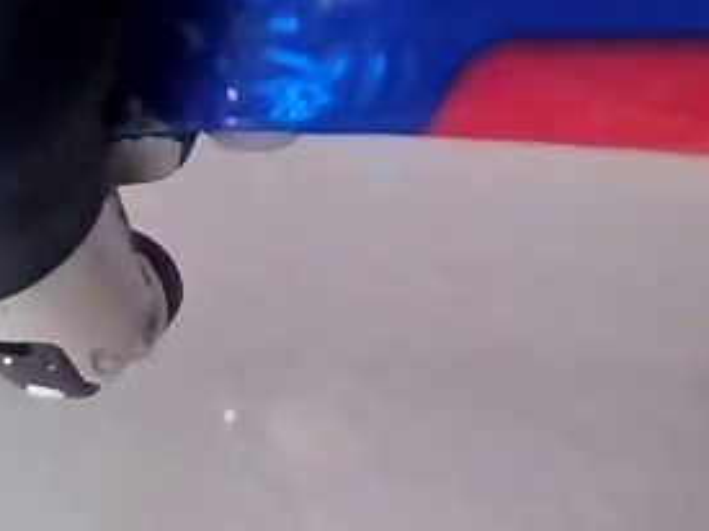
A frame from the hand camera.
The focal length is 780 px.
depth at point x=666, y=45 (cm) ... 8.2
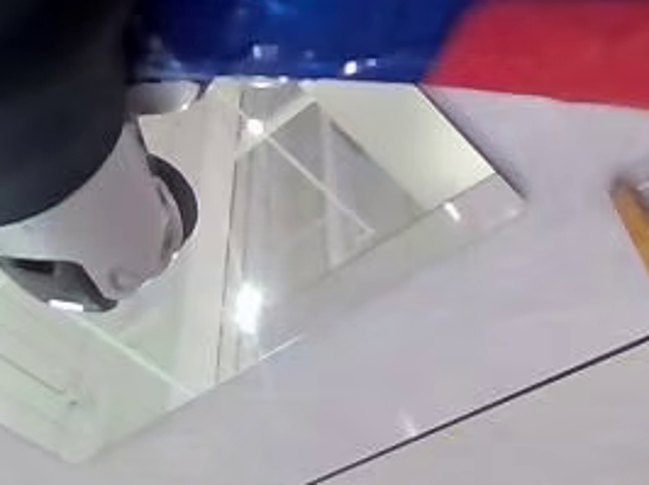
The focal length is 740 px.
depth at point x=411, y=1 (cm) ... 7.4
